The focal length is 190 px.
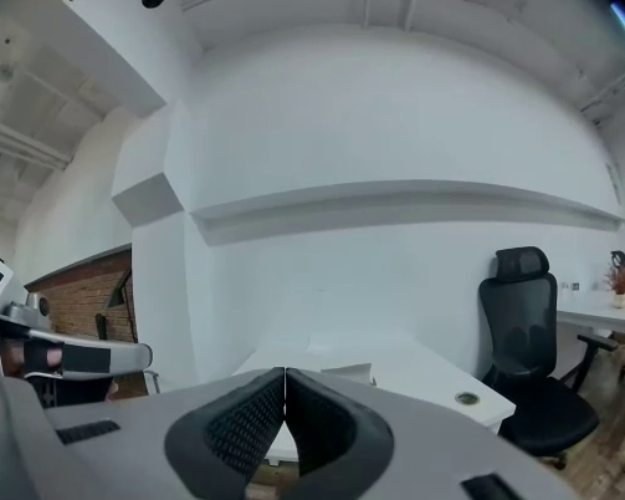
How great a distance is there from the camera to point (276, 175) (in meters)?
0.799

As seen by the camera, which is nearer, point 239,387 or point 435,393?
point 239,387

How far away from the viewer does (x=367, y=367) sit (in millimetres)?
502

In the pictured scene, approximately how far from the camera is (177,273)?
72.1 cm

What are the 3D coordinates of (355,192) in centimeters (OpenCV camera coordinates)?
(20.5, -27.1, 87.3)

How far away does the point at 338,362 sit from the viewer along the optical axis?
0.658 m

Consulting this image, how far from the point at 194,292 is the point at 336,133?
992 millimetres

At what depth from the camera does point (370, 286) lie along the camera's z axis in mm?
862

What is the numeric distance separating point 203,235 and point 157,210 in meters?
0.270

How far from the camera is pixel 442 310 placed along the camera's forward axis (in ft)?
2.702

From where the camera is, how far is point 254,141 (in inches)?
32.96

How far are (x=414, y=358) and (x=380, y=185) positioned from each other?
0.728 m

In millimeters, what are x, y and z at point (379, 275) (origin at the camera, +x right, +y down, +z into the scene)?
(319, 116, 868)

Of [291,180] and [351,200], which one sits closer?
[291,180]

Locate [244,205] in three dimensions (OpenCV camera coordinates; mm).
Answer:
(-322, -217, 859)

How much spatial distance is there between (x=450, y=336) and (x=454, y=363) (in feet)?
0.529

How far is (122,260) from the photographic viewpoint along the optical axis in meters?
0.912

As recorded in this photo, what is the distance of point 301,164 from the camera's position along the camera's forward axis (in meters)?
0.802

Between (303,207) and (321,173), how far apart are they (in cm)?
20.3

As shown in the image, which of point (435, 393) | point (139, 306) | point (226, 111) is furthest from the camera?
point (226, 111)

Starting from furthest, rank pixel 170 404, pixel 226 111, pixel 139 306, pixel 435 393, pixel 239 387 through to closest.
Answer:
pixel 226 111 → pixel 139 306 → pixel 435 393 → pixel 239 387 → pixel 170 404

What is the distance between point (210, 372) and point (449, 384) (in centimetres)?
99.6

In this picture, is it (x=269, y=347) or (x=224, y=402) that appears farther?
(x=269, y=347)
